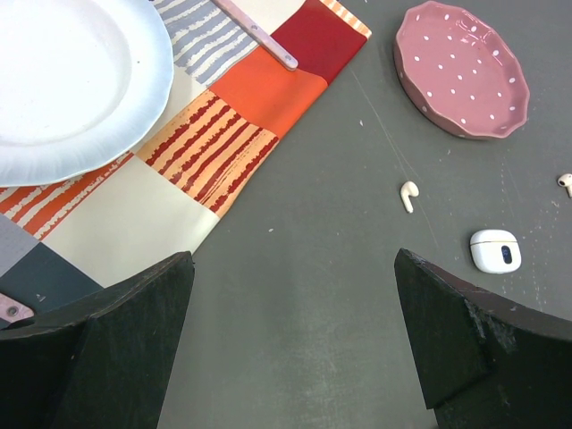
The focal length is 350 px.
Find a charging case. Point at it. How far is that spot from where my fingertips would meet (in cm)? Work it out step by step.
Where the fingertips would meet: at (292, 260), depth ≈ 14.9 cm
Charging case: at (495, 250), depth ≈ 34.6 cm
Ahead = object depth - fingertip depth = 34.6 - 14.9 = 19.7 cm
Right of the fingertips ≈ 20.4 cm
Down from the fingertips ≈ 1.6 cm
Distance = √(ahead² + right² + down²) = √(19.7² + 20.4² + 1.6²) = 28.4 cm
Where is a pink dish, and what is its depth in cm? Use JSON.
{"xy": [461, 76], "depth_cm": 43.4}
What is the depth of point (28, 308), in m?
0.23
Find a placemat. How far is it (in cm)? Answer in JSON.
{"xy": [116, 219], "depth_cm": 26.1}
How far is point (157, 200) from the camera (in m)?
0.27
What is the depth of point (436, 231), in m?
0.36
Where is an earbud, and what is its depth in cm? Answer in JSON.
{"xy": [409, 189], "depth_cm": 35.3}
